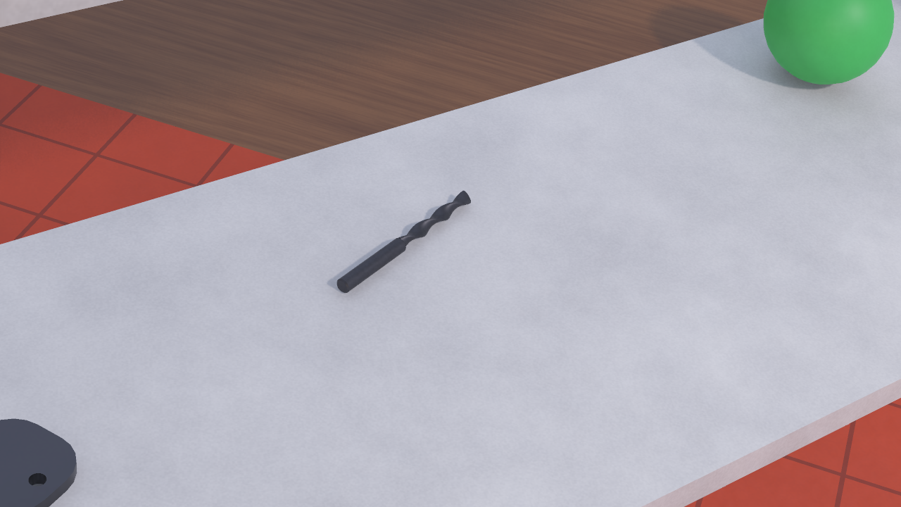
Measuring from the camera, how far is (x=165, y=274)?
419mm

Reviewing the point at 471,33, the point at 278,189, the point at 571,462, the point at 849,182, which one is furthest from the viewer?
the point at 471,33

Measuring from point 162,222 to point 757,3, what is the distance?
0.268m

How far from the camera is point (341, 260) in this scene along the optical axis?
0.433 meters

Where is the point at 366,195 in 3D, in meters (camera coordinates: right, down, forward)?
(-0.024, -0.017, 0.457)

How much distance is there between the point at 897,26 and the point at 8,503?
374mm

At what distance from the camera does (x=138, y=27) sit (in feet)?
1.737

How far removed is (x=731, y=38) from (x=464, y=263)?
0.169m

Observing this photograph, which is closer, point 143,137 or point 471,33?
point 143,137

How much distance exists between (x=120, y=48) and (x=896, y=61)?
269 millimetres

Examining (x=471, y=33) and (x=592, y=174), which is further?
(x=471, y=33)

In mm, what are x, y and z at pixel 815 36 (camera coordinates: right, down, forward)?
(119, -70, 510)

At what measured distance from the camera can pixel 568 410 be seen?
39.8 centimetres

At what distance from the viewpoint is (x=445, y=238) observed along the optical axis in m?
0.446

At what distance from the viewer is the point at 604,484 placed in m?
0.379

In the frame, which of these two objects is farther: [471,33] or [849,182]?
[471,33]

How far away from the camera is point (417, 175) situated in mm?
468

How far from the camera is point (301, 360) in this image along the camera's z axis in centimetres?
40.0

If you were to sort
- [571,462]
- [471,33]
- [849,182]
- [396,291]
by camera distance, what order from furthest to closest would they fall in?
[471,33] > [849,182] > [396,291] > [571,462]

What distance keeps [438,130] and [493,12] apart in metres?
0.095

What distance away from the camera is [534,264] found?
44.2 cm

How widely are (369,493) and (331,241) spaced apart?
94 mm

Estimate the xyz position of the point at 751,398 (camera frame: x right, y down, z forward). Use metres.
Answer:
(0.079, 0.038, 0.410)
